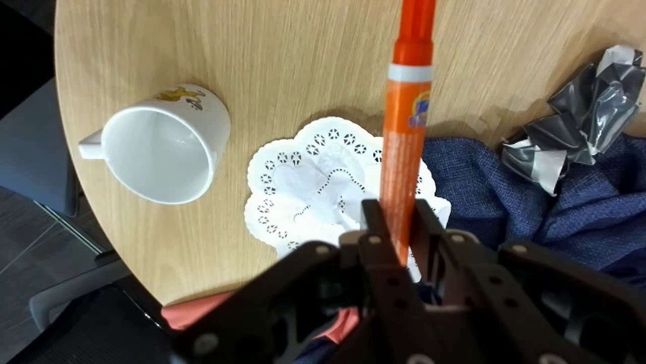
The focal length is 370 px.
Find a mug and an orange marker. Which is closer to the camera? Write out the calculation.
Mug: pixel (164, 146), depth: about 38.5 cm
Orange marker: pixel (407, 118), depth: about 14.7 cm
Compare the depths: 14.7 < 38.5
Closer to the camera: orange marker
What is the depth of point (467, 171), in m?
0.378
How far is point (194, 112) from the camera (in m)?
0.313
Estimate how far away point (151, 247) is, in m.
0.495
